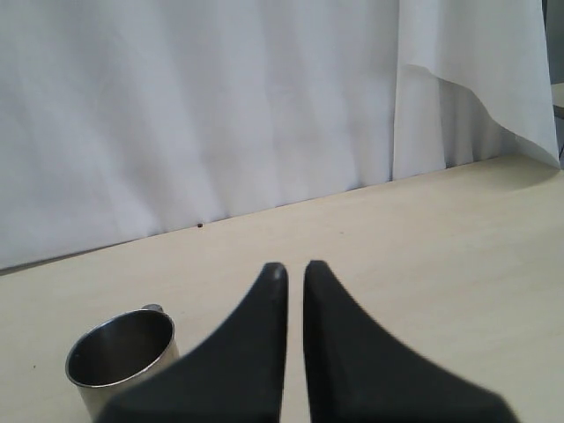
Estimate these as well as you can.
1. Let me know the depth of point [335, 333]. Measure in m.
0.079m
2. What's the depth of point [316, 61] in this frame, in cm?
66.2cm
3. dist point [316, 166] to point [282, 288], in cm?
64.5cm
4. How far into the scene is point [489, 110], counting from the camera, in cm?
69.7cm
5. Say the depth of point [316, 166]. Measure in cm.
73.8cm
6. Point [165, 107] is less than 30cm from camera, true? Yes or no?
no
